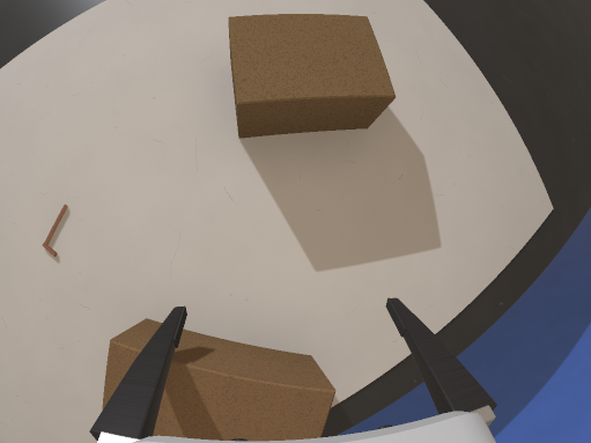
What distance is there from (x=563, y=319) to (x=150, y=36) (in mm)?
834

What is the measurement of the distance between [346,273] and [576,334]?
612mm

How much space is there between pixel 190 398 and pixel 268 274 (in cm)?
8.4

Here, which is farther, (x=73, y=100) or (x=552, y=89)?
(x=552, y=89)

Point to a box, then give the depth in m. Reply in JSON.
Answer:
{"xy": [229, 388], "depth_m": 0.114}

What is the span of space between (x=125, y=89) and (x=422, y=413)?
0.691 metres

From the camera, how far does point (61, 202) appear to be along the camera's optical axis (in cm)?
15.9

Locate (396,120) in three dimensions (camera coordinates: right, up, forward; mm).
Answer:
(72, 69, 202)

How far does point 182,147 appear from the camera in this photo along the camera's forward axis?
0.176 metres

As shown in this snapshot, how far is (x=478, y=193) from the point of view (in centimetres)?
20.7

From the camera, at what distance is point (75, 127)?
6.50 inches

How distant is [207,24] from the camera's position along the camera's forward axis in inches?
7.43

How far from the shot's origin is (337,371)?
0.175 meters

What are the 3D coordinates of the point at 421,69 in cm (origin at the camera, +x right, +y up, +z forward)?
(10.3, 11.8, 21.2)

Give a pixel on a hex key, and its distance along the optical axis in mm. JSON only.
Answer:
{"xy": [52, 231], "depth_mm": 153}

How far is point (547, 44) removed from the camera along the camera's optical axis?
26.5 cm

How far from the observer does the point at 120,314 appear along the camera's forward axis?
159mm
